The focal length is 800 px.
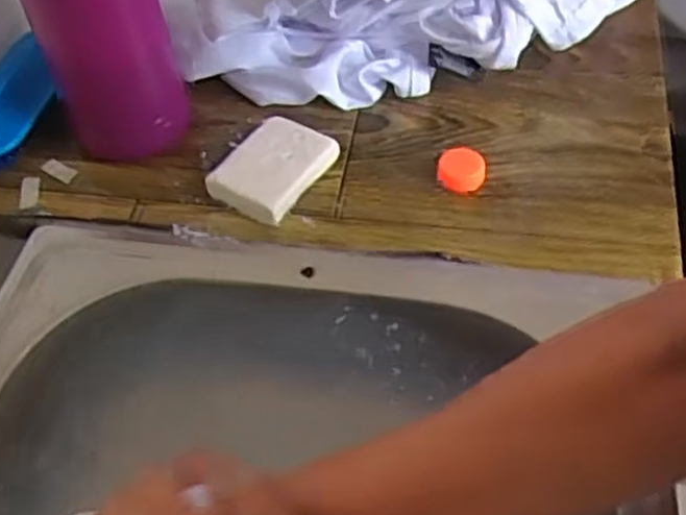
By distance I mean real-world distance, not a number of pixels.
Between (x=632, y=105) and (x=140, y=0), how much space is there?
0.360m

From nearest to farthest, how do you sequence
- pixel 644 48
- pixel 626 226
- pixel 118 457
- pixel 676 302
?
1. pixel 676 302
2. pixel 118 457
3. pixel 626 226
4. pixel 644 48

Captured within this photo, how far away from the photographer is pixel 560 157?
22.49 inches

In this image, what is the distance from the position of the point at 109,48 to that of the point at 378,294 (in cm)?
23.8

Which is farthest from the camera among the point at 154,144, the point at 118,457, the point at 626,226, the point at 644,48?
the point at 644,48

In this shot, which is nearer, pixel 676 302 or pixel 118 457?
pixel 676 302

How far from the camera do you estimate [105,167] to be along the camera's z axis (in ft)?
1.929

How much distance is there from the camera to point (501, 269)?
0.501 m

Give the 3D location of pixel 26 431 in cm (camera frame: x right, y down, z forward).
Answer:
(-19.1, 10.5, 47.8)

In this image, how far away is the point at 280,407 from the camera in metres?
0.494

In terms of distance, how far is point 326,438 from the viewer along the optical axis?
0.490 metres

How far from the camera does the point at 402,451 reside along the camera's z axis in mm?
351

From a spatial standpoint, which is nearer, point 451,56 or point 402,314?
point 402,314

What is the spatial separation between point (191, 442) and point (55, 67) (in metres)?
0.266

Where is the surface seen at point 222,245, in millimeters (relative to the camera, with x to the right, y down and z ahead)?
(-79, -8, 528)

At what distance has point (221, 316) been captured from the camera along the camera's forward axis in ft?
1.667

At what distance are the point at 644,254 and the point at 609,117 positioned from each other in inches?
5.19

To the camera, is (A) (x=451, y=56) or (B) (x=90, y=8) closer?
(B) (x=90, y=8)

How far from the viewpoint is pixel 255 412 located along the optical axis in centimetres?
49.5

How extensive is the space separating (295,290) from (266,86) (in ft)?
0.591

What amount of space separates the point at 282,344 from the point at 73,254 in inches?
6.06

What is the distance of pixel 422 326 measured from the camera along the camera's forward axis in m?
0.501

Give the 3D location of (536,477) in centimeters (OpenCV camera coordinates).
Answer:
(8.2, 9.3, 34.4)
